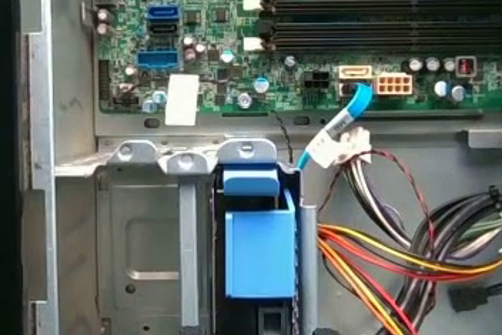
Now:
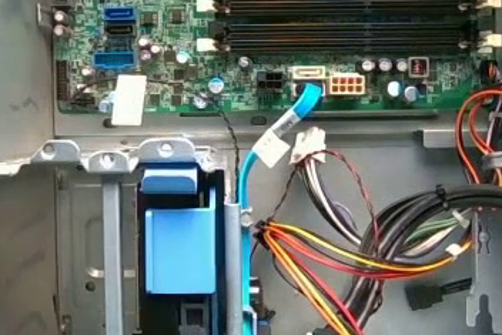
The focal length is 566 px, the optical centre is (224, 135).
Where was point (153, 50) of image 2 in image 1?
[198, 49]
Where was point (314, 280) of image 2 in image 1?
[368, 281]
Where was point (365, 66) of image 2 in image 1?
[413, 65]
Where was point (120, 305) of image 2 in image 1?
[196, 309]
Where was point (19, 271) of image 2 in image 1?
[67, 274]
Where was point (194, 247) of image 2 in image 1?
[275, 249]
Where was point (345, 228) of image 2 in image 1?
[394, 230]
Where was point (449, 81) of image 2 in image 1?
[496, 81]
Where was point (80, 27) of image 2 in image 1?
[122, 26]
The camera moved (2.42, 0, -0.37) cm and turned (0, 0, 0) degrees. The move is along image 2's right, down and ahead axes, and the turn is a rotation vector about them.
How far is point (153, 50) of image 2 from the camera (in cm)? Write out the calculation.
In image 1: (198, 49)
Lens distortion: small
Corrected for the turn = (198, 49) rotated by (0, 0, 0) degrees = (198, 49)
Disparity in x = 198 - 153 = 45 px
Pixels from centre = 198 - 224 = -26 px
Depth = (focal length * move right - pixels from centre * move ahead) / disparity = (566 * 2.42 - (-26) * (-0.37)) / 45 = (1369.72 - 9.62) / 45 = 1360.1 / 45 = 30.2 cm
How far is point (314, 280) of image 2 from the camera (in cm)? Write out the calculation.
In image 1: (368, 281)
Lens distortion: small
Corrected for the turn = (368, 281) rotated by (0, 0, 0) degrees = (368, 281)
Disparity in x = 368 - 314 = 54 px
Pixels from centre = 368 - 224 = 144 px
Depth = (focal length * move right - pixels from centre * move ahead) / disparity = (566 * 2.42 - 144 * (-0.37)) / 54 = (1369.72 - (-53.28)) / 54 = 1423 / 54 = 26.4 cm
